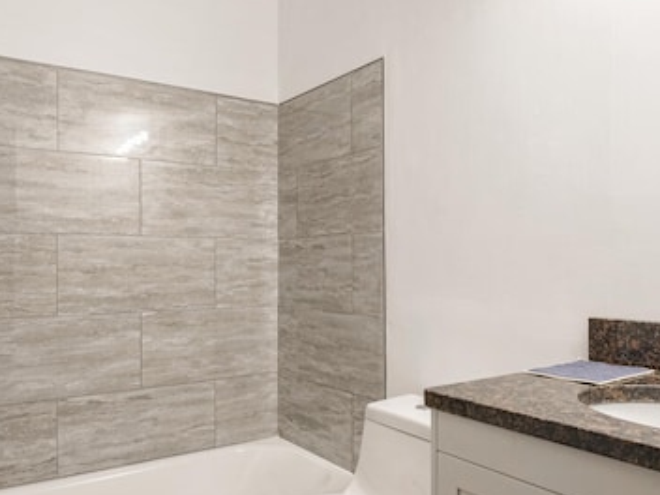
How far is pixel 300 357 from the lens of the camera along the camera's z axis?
8.85 feet

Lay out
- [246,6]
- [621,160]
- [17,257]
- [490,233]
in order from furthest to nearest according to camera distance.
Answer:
[246,6] > [17,257] > [490,233] > [621,160]

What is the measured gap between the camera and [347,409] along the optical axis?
7.81 ft

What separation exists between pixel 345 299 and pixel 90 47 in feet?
4.71

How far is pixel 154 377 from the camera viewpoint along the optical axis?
8.42 ft

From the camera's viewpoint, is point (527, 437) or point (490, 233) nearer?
point (527, 437)

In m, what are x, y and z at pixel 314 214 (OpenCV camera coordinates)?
(-0.06, -0.14, 2.64)

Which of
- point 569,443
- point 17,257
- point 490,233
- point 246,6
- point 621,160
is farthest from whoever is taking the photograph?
point 246,6

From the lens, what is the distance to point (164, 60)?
8.74 feet

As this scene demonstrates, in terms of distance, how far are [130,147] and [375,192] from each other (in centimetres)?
107

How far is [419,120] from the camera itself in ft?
6.80

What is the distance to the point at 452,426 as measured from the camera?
1103 millimetres

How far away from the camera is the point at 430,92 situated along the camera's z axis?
6.66 feet

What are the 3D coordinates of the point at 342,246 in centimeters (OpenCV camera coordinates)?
(6, 0, 244)

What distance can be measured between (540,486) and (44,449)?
6.84 feet

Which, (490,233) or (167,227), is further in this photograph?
(167,227)

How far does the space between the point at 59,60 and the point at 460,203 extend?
1673 millimetres

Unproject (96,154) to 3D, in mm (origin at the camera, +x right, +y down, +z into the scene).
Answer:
(-933, -365, 2499)

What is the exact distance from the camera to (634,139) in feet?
4.57

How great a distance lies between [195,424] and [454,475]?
1.80 metres

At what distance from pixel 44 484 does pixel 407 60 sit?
2.11 meters

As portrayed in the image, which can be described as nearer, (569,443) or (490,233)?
(569,443)

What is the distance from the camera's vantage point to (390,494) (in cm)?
174
